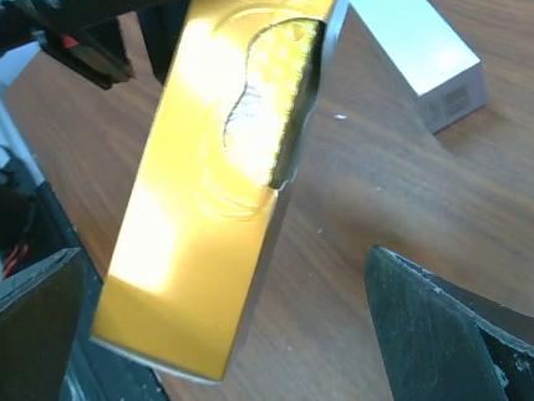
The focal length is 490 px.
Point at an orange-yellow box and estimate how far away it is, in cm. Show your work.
Pixel: (194, 217)
Edge pixels: (161, 99), (299, 141)
Size in pixels = √((299 − 161)² + (141 − 99)²) = 144 px
Real size ≈ 4.1 cm
Depth = focal length × real size / size in pixels = 490 × 4.1 / 144 = 14.0 cm
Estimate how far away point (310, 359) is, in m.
0.297
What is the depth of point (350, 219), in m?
0.320
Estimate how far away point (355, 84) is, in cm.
36.1
